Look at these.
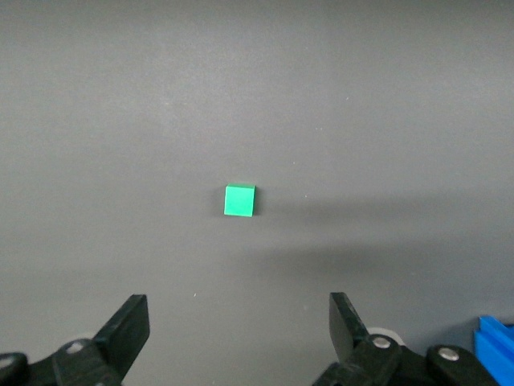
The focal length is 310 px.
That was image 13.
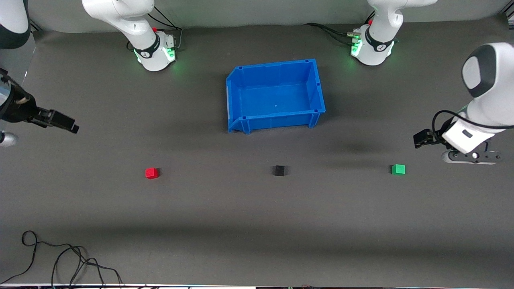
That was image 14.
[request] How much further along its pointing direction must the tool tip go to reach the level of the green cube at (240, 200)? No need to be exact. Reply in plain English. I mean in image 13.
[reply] Roughly 232 mm.
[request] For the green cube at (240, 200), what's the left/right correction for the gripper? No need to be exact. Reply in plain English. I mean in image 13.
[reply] 15 mm left, approximately.
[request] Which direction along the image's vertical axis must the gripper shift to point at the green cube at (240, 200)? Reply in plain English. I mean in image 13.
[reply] Up, as the camera sees it.
